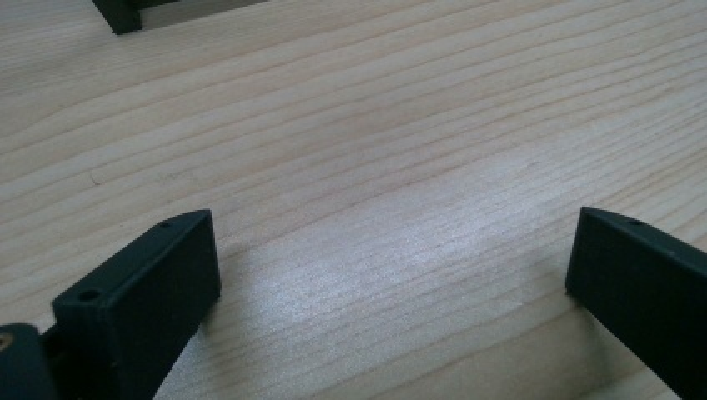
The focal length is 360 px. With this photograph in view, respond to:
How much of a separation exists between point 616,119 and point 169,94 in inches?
6.14

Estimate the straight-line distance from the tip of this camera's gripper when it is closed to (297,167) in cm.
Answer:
3.3

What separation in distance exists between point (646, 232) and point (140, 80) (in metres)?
0.16

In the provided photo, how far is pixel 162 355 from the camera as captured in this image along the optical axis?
0.07m

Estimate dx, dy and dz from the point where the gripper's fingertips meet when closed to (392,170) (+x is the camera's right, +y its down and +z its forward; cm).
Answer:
(0.3, -1.7, 0.1)

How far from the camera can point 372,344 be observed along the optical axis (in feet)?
0.31

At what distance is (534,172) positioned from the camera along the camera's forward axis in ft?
0.38

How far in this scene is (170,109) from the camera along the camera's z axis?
126mm

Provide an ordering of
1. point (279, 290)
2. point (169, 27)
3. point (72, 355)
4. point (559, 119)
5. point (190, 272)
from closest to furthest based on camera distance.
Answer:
point (72, 355) → point (190, 272) → point (279, 290) → point (559, 119) → point (169, 27)

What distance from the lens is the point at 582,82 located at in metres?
0.13

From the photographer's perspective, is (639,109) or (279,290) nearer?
(279,290)

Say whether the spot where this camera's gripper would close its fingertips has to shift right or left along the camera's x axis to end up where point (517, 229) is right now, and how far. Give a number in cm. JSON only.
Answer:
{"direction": "right", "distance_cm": 3.9}

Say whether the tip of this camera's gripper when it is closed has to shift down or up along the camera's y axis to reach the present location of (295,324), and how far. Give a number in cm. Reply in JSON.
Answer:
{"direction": "down", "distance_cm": 2.5}

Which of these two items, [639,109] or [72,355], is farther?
[639,109]

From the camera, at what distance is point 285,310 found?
0.318ft

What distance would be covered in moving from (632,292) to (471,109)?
0.08 meters

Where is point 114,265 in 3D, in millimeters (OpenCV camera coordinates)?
(-42, 11, 62)

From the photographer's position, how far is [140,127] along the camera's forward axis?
122 mm

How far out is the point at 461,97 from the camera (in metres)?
0.13

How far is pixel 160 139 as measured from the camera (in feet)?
0.40

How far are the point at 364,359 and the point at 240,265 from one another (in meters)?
0.04

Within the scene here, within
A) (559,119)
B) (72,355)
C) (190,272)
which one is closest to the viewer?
(72,355)

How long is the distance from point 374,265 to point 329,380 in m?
0.03

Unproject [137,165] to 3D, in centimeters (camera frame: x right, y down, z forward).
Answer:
(-7.0, -1.1, 11.6)

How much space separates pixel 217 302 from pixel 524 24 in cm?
15.0

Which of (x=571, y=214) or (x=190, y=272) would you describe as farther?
(x=571, y=214)

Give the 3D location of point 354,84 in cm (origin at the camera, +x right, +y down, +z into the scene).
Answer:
(0.0, -4.2, 13.0)
